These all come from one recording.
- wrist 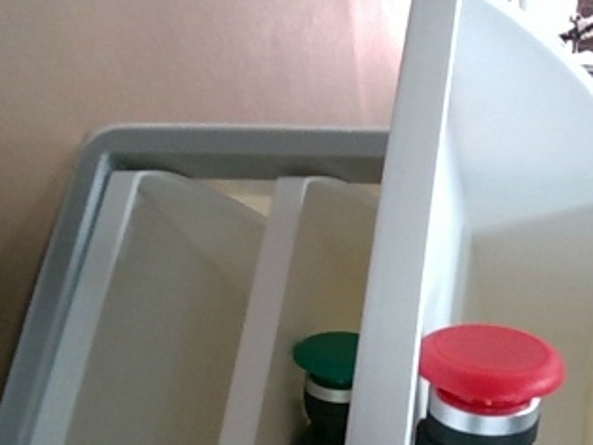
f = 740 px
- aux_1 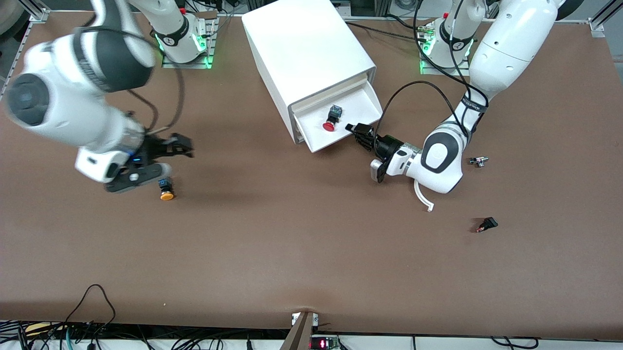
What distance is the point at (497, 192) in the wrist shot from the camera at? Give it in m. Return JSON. {"result_m": 0.238}
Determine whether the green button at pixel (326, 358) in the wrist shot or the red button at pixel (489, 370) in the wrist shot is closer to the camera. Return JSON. {"result": "red button"}
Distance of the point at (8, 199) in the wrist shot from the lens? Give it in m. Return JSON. {"result_m": 0.266}
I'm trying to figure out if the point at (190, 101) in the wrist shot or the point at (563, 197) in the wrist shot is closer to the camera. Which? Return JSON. {"result": "point at (563, 197) in the wrist shot"}
